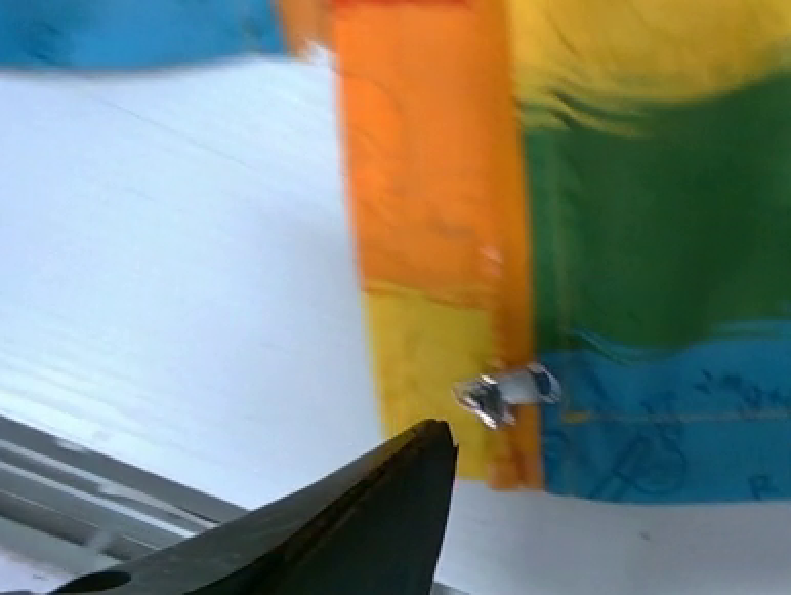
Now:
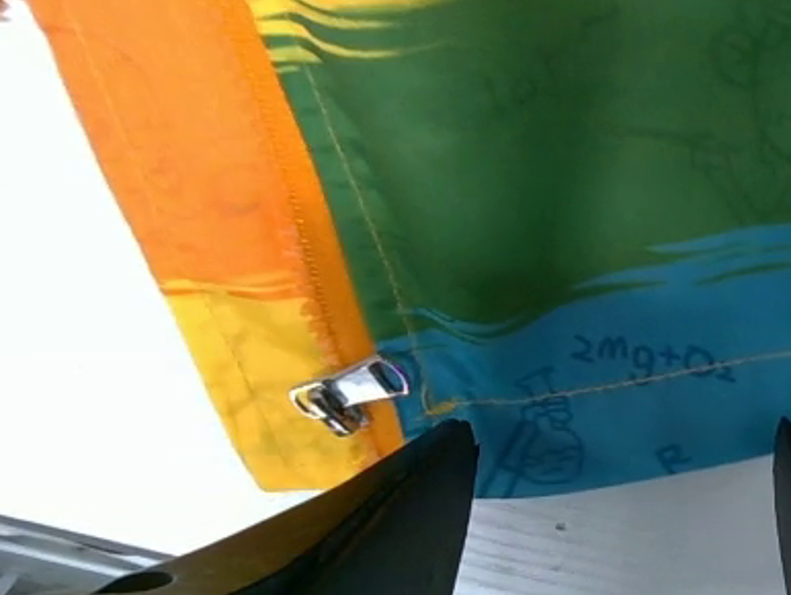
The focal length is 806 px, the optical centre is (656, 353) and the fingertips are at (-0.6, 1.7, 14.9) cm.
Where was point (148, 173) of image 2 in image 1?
[385, 194]
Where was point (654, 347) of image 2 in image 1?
[764, 388]
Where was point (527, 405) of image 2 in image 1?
[646, 424]
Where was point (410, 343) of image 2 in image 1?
[563, 359]
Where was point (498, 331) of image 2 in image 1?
[641, 357]
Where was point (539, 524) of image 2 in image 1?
[629, 531]
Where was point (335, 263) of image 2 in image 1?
[521, 285]
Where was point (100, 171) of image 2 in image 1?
[347, 186]
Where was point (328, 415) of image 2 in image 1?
[482, 411]
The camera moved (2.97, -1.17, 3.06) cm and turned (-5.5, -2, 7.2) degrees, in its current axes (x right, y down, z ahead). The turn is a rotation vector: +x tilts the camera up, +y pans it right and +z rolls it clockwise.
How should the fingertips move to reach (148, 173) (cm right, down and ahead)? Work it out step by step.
In image 1: (385, 194)
Lens distortion: small
Without the rotation = (385, 194) rotated by (5.5, 2, -7.2) degrees = (388, 149)
Disparity in x = 388 - 148 = 240 px
Pixels from centre = 388 - 656 = -268 px
Depth = (focal length * move right - pixels from centre * move ahead) / disparity = (806 * 2.97 - (-268) * 3.06) / 240 = (2393.82 - (-820.08)) / 240 = 3213.9 / 240 = 13.4 cm
Right of the camera ~ -8.6 cm
Down from the camera ~ -3.0 cm
Offset = (right, down, depth) - fingertips = (-8.6, -3.0, 13.4) - (-0.6, 1.7, 14.9) = (-8.0, -4.7, -1.5) cm
Between the fingers? no
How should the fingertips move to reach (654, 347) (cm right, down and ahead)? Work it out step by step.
In image 1: (764, 388)
Lens distortion: small
Without the rotation = (764, 388) rotated by (5.5, 2, -7.2) degrees = (792, 295)
Disparity in x = 792 - 654 = 138 px
Pixels from centre = 792 - 656 = 136 px
Depth = (focal length * move right - pixels from centre * move ahead) / disparity = (806 * 2.97 - 136 * 3.06) / 138 = (2393.82 - 416.16) / 138 = 1977.66 / 138 = 14.3 cm
Right of the camera = (x - centre x) * depth / focal length = (654 - 656) * 14.3 / 806 = 0.0 cm
Down from the camera = (y - centre y) * depth / focal length = (347 - 353) * 14.3 / 806 = -0.1 cm
Offset = (right, down, depth) - fingertips = (0.0, -0.1, 14.3) - (-0.6, 1.7, 14.9) = (0.6, -1.8, -0.6) cm
Between the fingers? maybe
